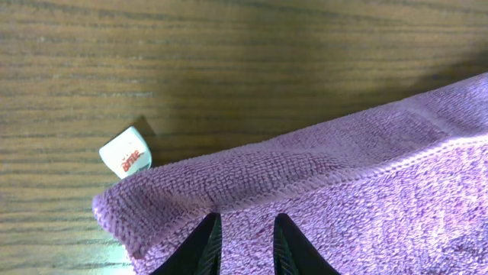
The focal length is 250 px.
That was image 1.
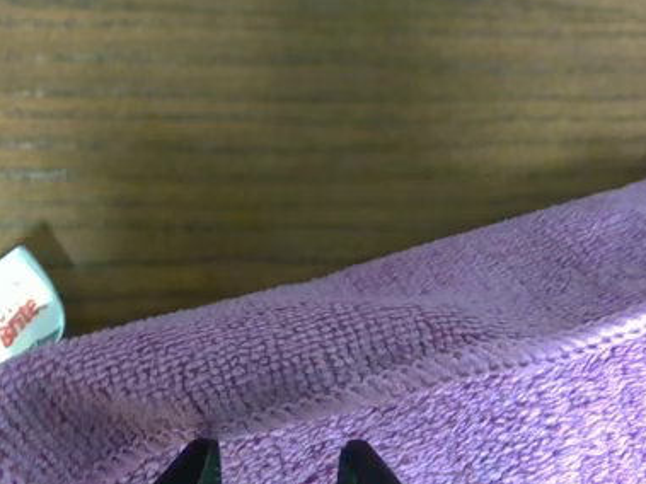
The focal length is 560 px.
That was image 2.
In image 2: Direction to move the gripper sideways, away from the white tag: right.
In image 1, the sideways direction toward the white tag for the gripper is left.
